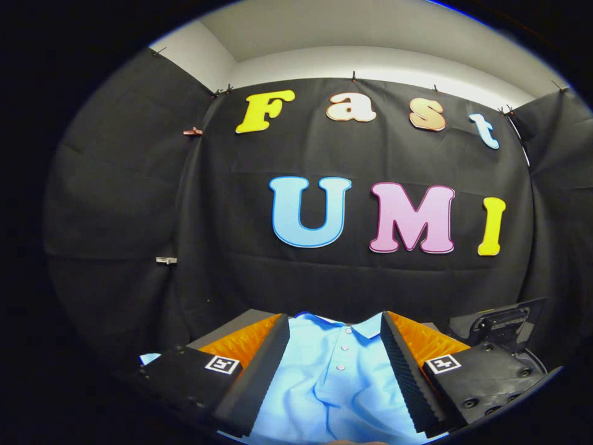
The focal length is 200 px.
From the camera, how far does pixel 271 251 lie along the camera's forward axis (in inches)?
32.28

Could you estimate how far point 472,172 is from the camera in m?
0.619

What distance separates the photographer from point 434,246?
2.166 feet

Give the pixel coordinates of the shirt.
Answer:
(333, 383)

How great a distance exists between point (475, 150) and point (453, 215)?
0.441 m

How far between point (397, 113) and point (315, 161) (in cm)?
49.9

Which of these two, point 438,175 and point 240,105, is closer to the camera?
point 438,175

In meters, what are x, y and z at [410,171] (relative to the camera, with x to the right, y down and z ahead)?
(0.463, -0.251, 0.706)

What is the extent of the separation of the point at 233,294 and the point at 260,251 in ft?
0.947

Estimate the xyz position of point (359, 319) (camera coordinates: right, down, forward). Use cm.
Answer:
(24.5, 47.3, 71.2)

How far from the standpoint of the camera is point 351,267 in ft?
2.437

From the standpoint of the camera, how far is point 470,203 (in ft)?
2.036

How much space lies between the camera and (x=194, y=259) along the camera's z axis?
0.848m

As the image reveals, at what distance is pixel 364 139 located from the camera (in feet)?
2.493

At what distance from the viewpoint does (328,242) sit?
771mm

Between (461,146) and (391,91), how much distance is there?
0.498 m

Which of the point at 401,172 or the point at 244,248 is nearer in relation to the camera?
the point at 401,172
